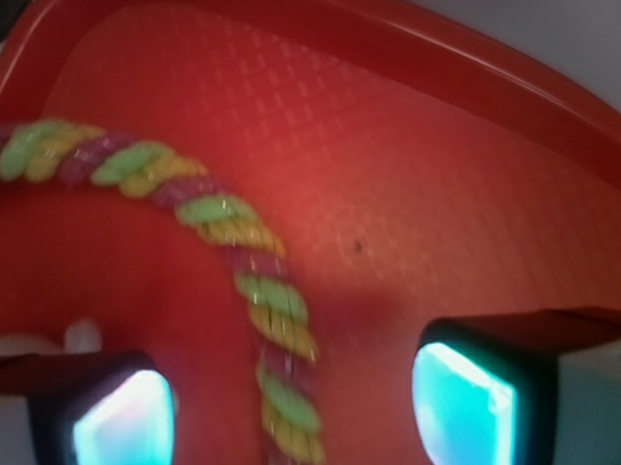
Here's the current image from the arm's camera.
Input: Now find how far the point at (113, 19) is from the point at (485, 132).
1: 23 centimeters 2: 16 centimeters 3: 34 centimeters
Output: 2
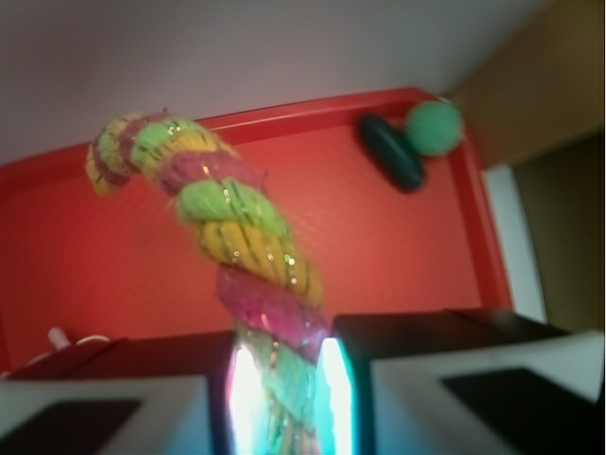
Input: Now find how far the point at (516, 245) is from the point at (454, 173).
1: 18 centimeters 2: 8 centimeters
Output: 2
